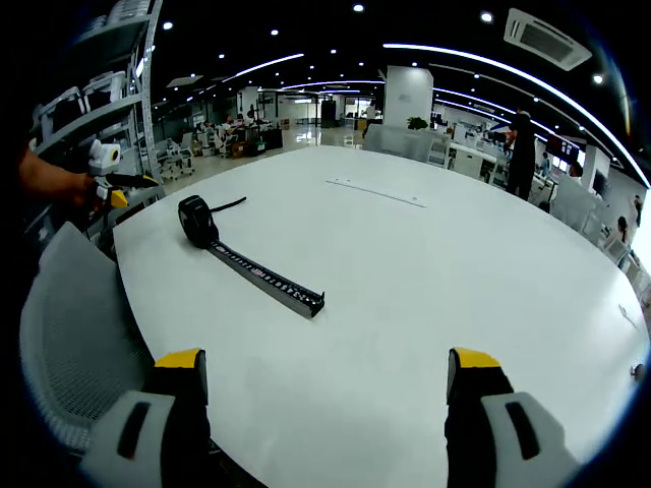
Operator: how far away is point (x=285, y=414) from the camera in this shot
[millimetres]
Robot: ~149 mm
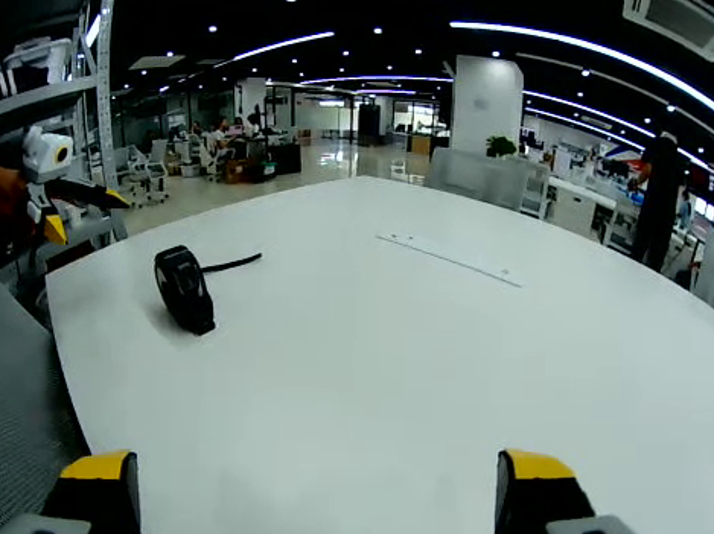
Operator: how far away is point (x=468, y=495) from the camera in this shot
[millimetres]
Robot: ~188 mm
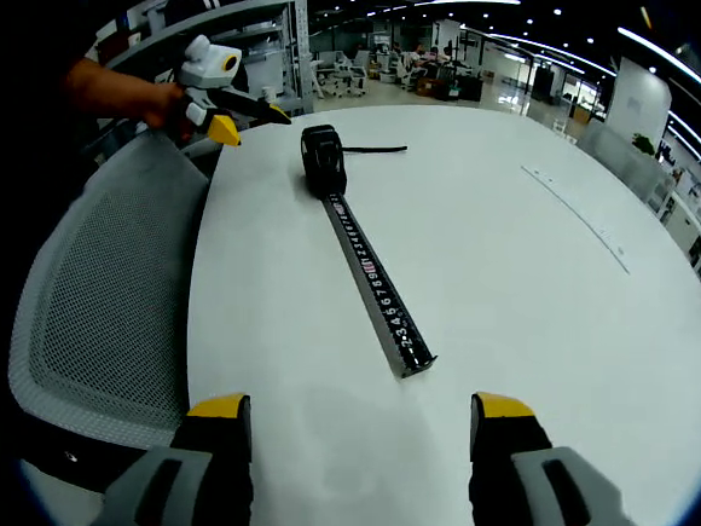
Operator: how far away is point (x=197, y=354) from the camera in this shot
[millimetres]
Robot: ~190 mm
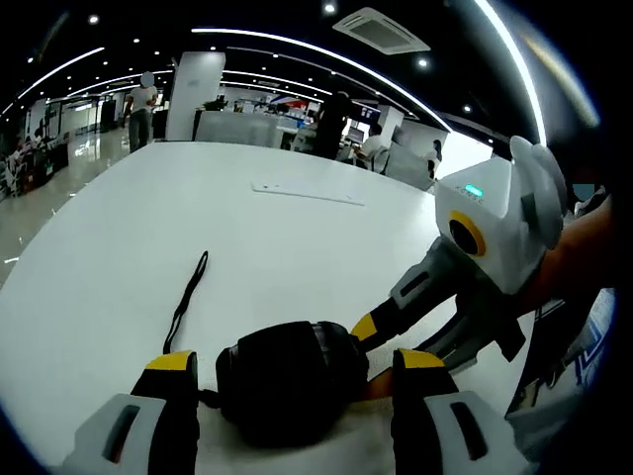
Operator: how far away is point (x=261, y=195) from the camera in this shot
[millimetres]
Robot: ~413 mm
